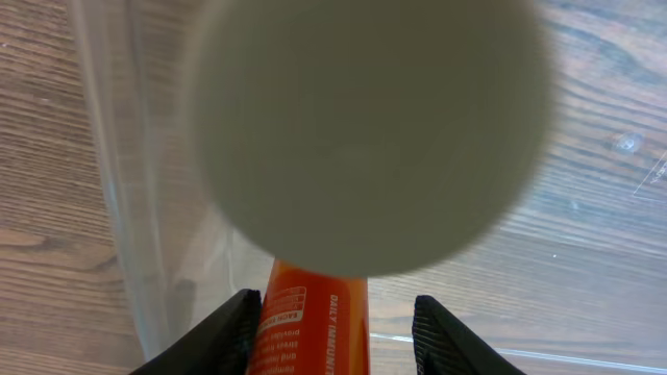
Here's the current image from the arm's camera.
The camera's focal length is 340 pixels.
Q: Fingertips: closer than 0.009 metres to the orange bottle near (312, 323)? True or false?
A: False
Q: Along the approach direction, how far is the container near (126, 208) past the fingertips in meters?
A: 0.078
Q: Would the gripper have to move left or right to meet the container near (126, 208)?
A: left
